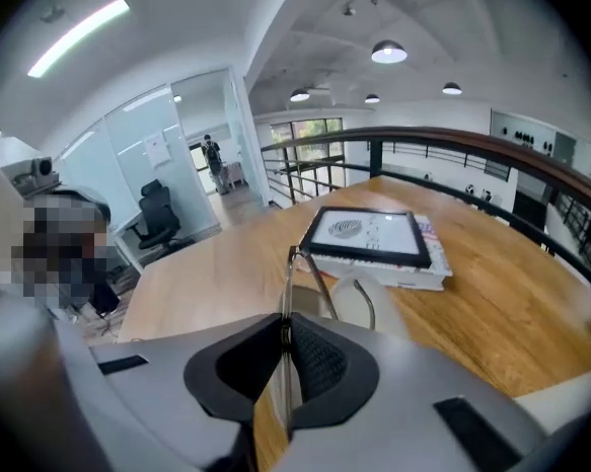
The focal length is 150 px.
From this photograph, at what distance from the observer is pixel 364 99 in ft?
10.637

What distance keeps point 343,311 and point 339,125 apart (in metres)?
5.319

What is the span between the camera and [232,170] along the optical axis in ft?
11.583

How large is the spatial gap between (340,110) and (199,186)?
4160mm

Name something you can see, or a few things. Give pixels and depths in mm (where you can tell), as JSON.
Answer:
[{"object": "glasses", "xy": [288, 299]}, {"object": "case", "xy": [390, 315], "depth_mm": 172}]

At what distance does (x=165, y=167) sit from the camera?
1.458 metres

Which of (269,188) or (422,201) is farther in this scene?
(269,188)

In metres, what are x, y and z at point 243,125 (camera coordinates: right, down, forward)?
(-0.646, -1.388, 1.623)

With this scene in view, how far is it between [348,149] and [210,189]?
423.7 centimetres

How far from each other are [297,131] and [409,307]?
15.167ft

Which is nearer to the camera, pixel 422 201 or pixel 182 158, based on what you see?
pixel 422 201

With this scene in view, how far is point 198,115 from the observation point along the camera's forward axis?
2.508 metres

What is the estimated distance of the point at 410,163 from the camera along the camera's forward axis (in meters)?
3.596

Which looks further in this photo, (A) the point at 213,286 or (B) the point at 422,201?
(B) the point at 422,201

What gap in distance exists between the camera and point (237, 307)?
23.0 centimetres

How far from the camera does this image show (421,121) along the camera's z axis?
274.1cm

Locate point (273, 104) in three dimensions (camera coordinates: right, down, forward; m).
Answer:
(-0.516, -3.044, 2.902)

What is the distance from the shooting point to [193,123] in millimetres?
2550
